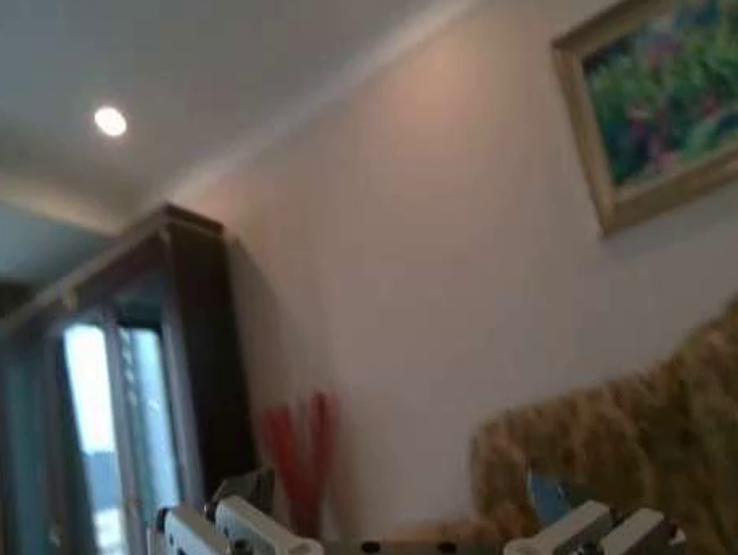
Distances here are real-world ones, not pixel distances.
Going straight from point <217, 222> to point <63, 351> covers 0.98 metres.
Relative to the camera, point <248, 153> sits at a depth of 2.86 metres.
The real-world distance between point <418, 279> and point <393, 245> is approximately 0.18 metres.
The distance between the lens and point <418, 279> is 2.35 metres.
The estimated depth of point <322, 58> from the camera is 2.60 metres.
